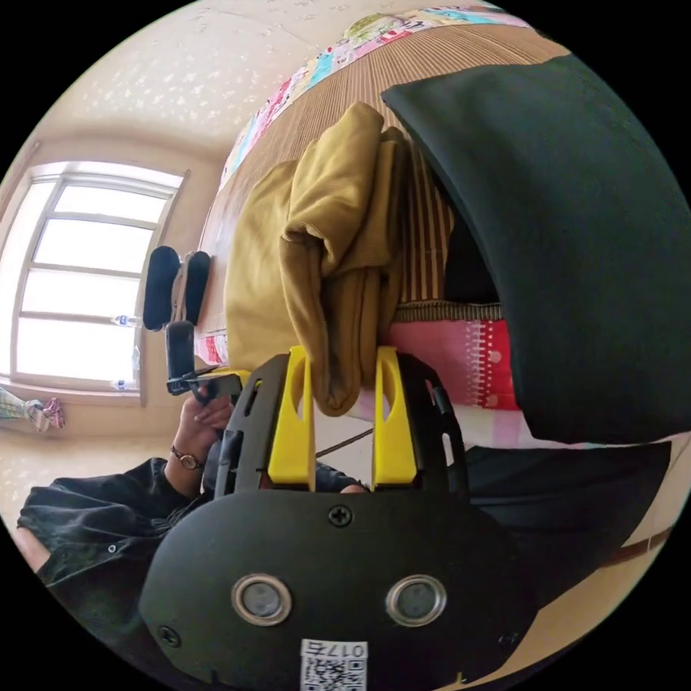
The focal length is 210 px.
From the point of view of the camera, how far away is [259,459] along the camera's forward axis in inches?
2.40

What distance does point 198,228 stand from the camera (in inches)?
55.53

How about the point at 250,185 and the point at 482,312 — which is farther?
the point at 250,185

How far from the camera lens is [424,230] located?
15.4cm

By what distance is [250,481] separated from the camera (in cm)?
5.4

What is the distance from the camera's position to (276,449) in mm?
65

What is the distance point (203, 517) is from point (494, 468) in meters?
0.248

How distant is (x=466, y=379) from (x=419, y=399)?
0.084 meters

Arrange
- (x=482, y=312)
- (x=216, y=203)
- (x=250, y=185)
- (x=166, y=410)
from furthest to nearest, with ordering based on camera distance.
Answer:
(x=166, y=410), (x=216, y=203), (x=250, y=185), (x=482, y=312)

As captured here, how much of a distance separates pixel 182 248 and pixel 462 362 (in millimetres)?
2058

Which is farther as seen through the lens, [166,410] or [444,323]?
[166,410]

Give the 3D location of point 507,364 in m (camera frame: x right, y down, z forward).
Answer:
(0.111, 0.012, 0.120)

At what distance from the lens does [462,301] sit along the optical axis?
131mm

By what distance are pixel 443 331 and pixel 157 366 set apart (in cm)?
199.2

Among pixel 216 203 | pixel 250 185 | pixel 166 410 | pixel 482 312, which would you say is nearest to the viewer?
pixel 482 312

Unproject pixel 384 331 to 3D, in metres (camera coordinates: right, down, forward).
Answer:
(0.032, -0.011, 0.171)

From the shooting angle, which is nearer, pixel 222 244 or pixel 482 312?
pixel 482 312

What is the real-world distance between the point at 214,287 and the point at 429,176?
2.296ft

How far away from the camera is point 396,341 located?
17.2 centimetres

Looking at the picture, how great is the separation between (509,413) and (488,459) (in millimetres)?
103

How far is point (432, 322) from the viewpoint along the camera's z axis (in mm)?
152

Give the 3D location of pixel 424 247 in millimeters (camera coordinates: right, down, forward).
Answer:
(63, -79, 154)

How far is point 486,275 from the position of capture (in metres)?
0.110
